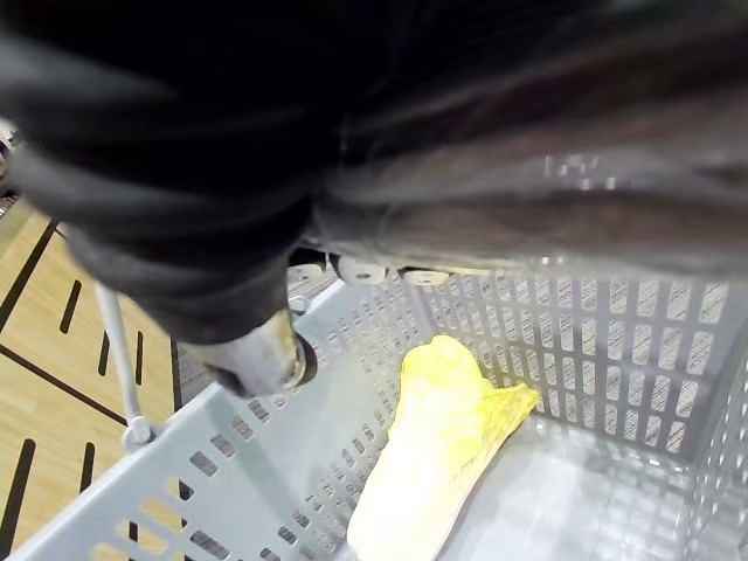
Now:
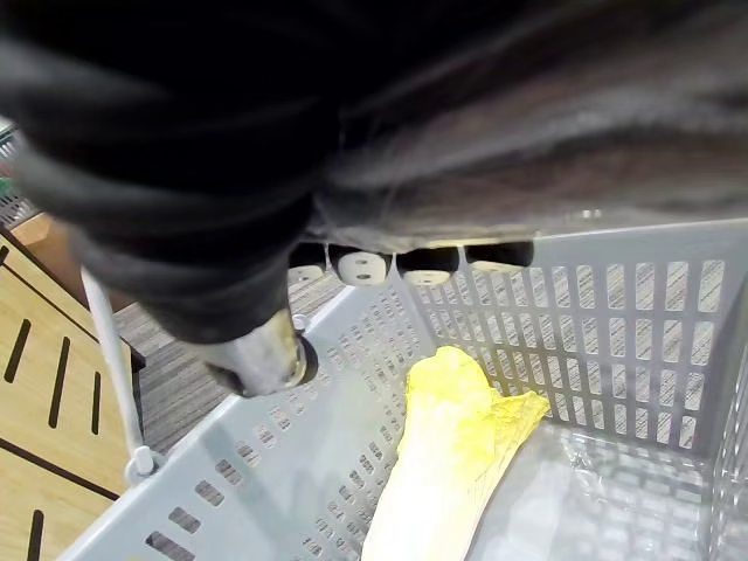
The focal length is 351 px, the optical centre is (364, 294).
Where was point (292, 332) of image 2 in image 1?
on the gripper
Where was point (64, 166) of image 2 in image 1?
on the gripper
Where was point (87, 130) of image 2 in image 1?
on the gripper
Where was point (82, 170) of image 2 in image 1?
on the gripper
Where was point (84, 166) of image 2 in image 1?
on the gripper
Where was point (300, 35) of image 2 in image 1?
on the gripper
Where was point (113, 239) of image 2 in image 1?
on the gripper
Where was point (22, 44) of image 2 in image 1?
on the gripper
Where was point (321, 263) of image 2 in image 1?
on the gripper
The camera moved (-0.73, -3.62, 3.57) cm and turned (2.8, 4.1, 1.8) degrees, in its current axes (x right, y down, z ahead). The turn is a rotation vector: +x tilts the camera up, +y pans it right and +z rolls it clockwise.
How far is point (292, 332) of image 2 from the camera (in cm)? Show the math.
Same point in image 1: it moves with the camera, so can't triangulate
Depth ≈ 9.6 cm
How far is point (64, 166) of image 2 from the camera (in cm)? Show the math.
Same point in image 1: it moves with the camera, so can't triangulate
Depth ≈ 4.7 cm
